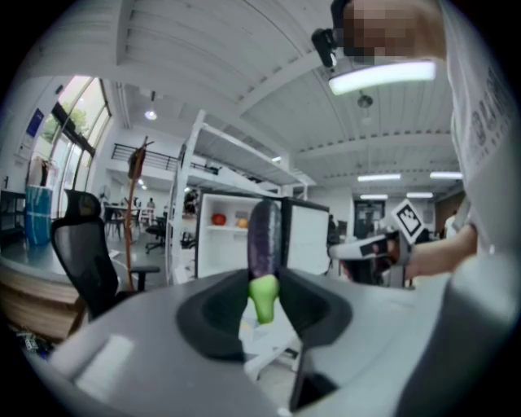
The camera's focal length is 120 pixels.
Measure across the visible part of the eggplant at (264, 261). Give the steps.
Actual size ≈ 3.1 cm
Edges: (248, 261), (280, 261)
Size in the image = 280 - 248 = 32 px
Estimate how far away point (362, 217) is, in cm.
477.1
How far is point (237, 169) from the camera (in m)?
1.834
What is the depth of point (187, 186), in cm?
131.5
